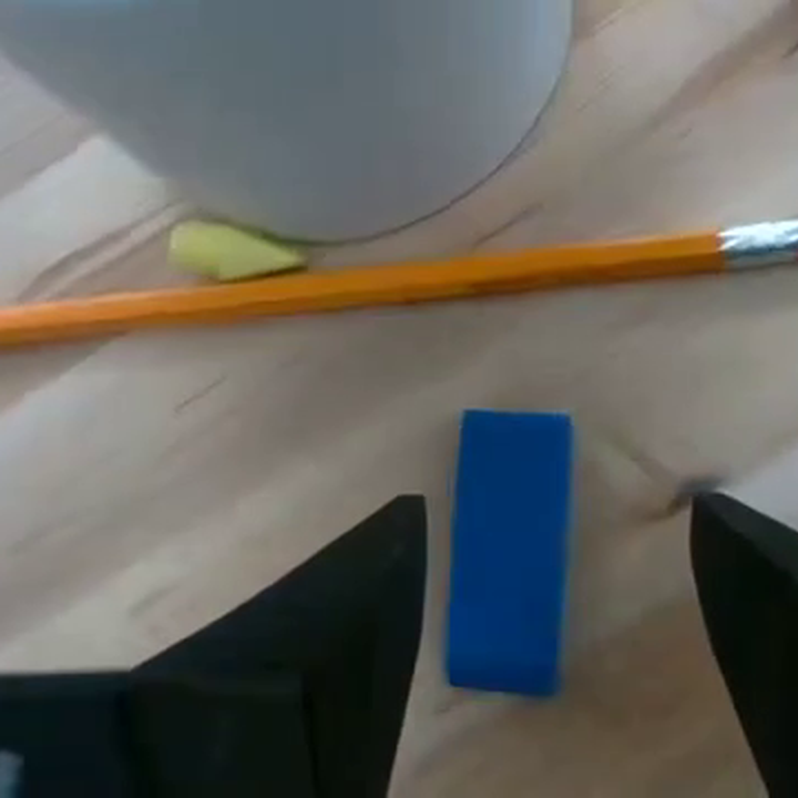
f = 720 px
how far forward must the claw go to be level with the orange pencil seen at 375,280
In m, please. Return JSON.
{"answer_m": 0.038}
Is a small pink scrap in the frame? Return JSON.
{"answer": false}
For pointing straight at the small blue eraser seen at 513,550, is the needed shift up or down in the camera frame? Return JSON.
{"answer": "down"}
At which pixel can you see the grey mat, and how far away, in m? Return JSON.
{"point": null, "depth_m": null}
Locate a yellow scrap with one point. Return JSON.
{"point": [238, 251]}
